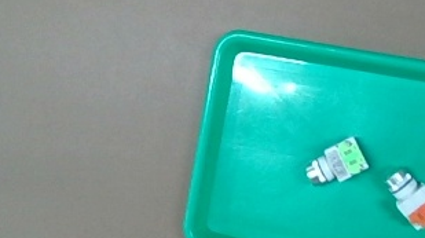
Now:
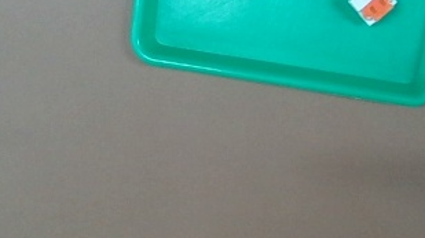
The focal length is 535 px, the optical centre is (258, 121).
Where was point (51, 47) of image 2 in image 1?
[110, 226]
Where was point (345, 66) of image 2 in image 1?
out of view
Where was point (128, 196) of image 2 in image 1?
out of view
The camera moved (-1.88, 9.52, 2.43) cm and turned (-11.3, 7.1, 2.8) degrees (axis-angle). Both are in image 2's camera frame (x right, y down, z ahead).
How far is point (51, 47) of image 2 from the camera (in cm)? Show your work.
Match in image 1: (110, 226)
Lens distortion: small
Without the rotation = (110, 226) rotated by (11.3, -7.1, -2.8) degrees = (42, 130)
Parallax in y = 130 - 47 = 83 px
Pixels from centre = 130 - 121 = 9 px
Depth = (focal length * move down - pixels from centre * move ahead) / parallax = (535 * 9.52 - 9 * 2.43) / 83 = (5093.2 - 21.87) / 83 = 5071.33 / 83 = 61.1 cm
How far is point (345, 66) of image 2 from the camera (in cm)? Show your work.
Match in image 1: out of view, so can't triangulate
Depth by eye ≈ 59.2 cm
